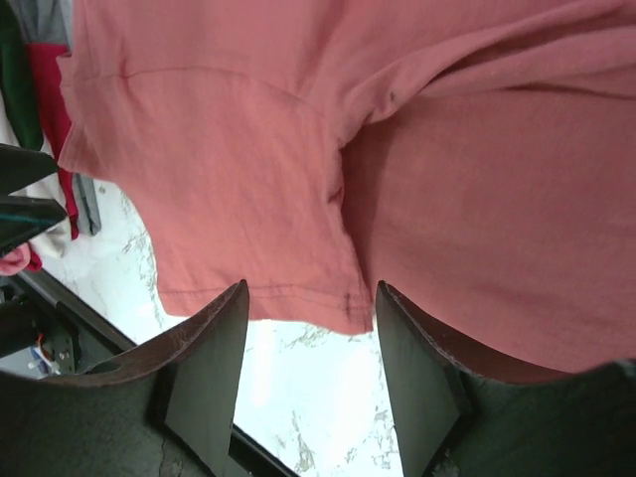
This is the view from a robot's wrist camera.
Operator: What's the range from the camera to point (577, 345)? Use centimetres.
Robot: Estimated at 14.9 centimetres.
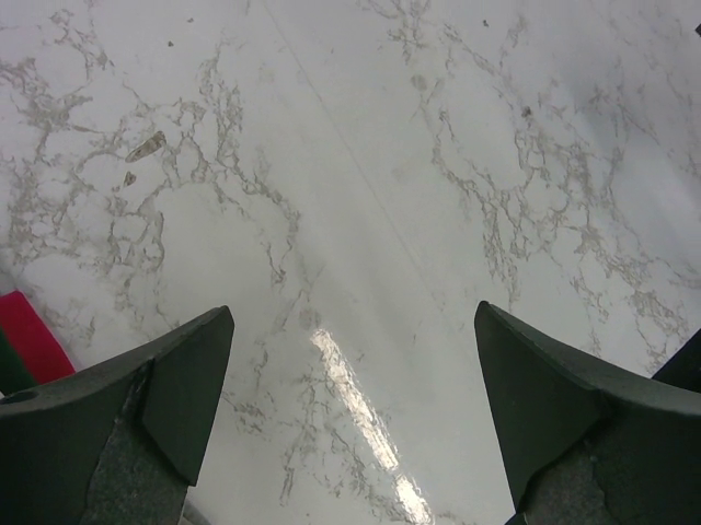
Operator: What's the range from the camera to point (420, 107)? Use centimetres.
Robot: Estimated at 31.3 centimetres.
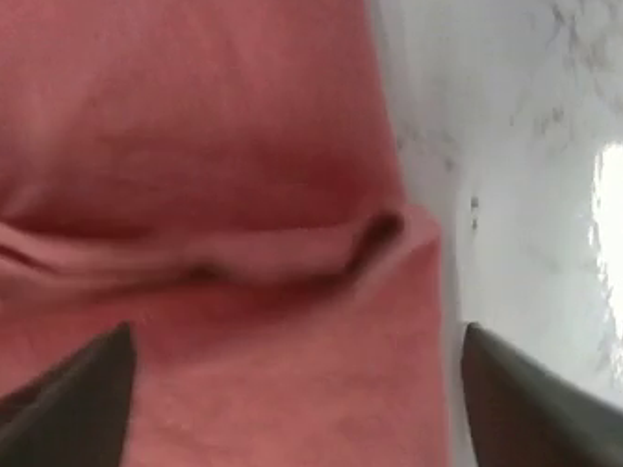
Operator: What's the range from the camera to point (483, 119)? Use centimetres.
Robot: Estimated at 18.7 centimetres.
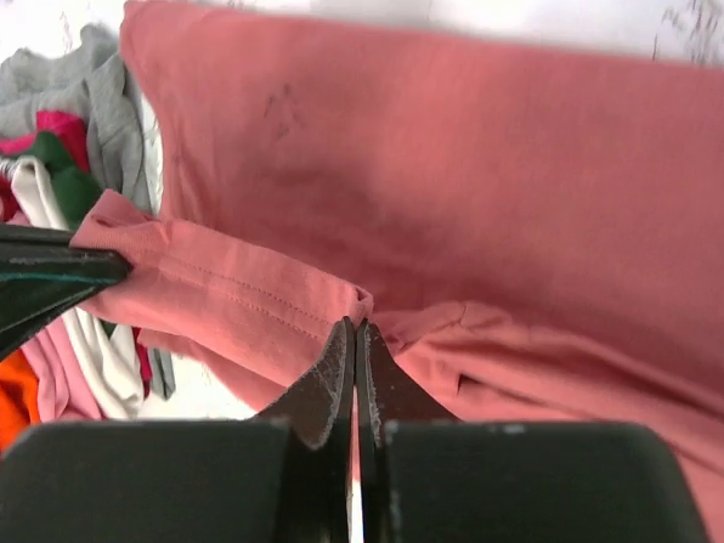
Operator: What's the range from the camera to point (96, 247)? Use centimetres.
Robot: Estimated at 17.6 centimetres.
